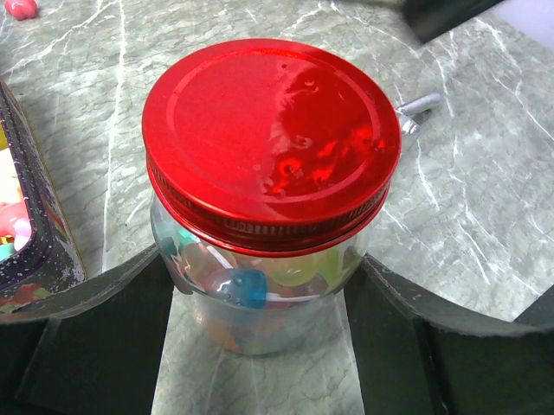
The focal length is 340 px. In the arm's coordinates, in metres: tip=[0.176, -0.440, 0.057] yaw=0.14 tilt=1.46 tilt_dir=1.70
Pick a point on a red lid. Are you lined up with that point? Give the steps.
Red lid: at (272, 138)
Going straight down, the gripper lands at: (262, 249)
Gap right in the image ~ -0.005 m (as if seen from straight overhead; perspective puts the point's pixel right of the landing spot)
Gap up in the image ~ -0.010 m (as if seen from straight overhead; perspective puts the point's pixel above the landing spot)
Image right, in the arm's axes = (cos(yaw), sin(yaw)) = (cos(0.14), sin(0.14)) = (0.990, 0.140)
Image up, in the arm's axes = (-sin(yaw), cos(yaw)) = (-0.140, 0.990)
Move = gap right * image right + gap up * image up = -0.005 * (0.990, 0.140) + (-0.010) * (-0.140, 0.990) = (-0.004, -0.011) m
New position = tip + move = (0.176, -0.440) + (-0.004, -0.011) = (0.172, -0.451) m
Distance to move = sqrt((-0.004)**2 + (-0.011)**2) = 0.012 m
Lined up (within 0.02 m)? 0.012 < 0.02, so yes
